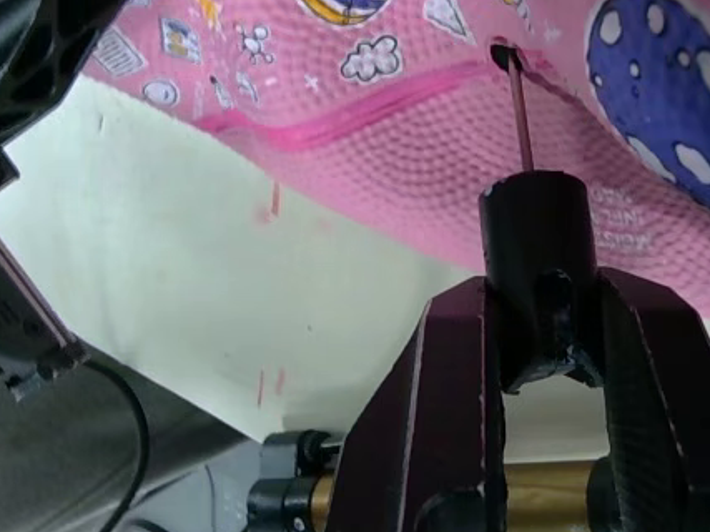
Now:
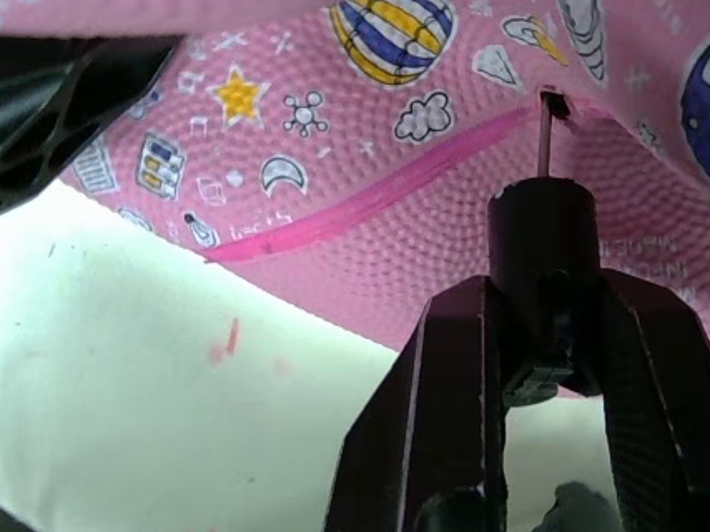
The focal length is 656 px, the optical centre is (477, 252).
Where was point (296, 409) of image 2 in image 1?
[341, 265]
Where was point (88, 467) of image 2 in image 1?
[169, 318]
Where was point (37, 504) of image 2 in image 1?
[133, 349]
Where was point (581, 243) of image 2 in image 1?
on the gripper
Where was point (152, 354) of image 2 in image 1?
[206, 218]
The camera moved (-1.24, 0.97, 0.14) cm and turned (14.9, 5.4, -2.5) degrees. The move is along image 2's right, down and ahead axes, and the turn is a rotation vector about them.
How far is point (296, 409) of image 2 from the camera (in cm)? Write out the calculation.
Match in image 1: (341, 265)
Lens distortion: small
Corrected for the turn = (341, 265) rotated by (-14.9, -5.4, 2.5) degrees = (264, 435)
Parallax in x = 264 - 296 = -32 px
Pixels from centre = 264 - 477 = -213 px
Depth = (focal length * move right - pixels from centre * move ahead) / parallax = (656 * (-1.24) - (-213) * 0.14) / (-32) = (-813.44 - (-29.82)) / (-32) = -783.62 / (-32) = 24.5 cm
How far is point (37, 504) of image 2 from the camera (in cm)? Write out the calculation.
Match in image 1: (133, 349)
Lens distortion: too large to triangulate
Depth ≈ 29.8 cm
